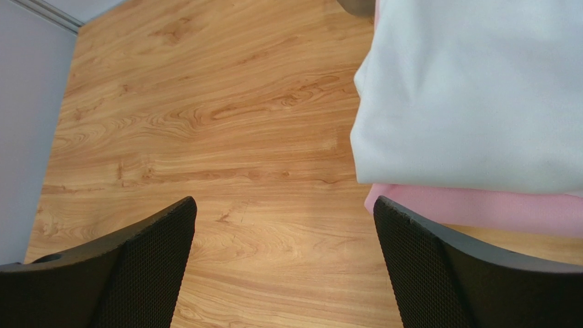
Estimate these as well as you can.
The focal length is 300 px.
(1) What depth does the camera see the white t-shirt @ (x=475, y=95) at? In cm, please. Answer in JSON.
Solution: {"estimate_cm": 20.2}
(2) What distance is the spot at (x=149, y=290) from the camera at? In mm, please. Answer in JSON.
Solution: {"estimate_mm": 96}
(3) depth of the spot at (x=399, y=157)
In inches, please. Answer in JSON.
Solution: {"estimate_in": 8.6}
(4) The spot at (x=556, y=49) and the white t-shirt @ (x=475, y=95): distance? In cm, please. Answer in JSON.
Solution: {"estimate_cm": 4.7}
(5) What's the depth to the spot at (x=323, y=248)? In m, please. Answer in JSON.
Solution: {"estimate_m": 0.326}
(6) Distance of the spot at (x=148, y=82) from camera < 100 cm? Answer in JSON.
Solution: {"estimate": true}
